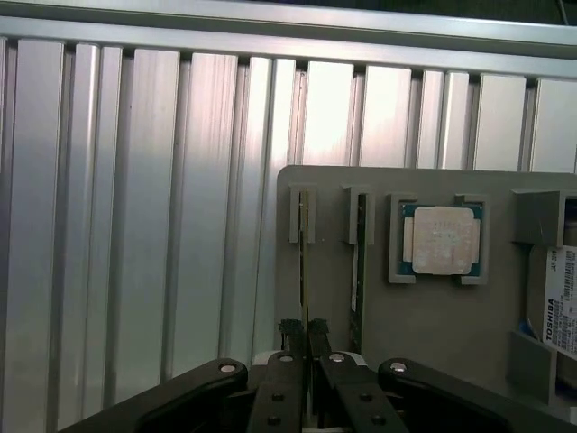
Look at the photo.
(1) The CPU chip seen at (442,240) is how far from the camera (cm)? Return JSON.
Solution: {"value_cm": 22.4}
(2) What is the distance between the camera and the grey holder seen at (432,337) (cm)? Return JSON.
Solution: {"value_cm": 23.9}
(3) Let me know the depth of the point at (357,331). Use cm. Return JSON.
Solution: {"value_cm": 22.4}
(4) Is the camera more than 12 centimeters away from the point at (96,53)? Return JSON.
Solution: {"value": true}
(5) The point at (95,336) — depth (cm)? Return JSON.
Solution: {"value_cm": 24.8}
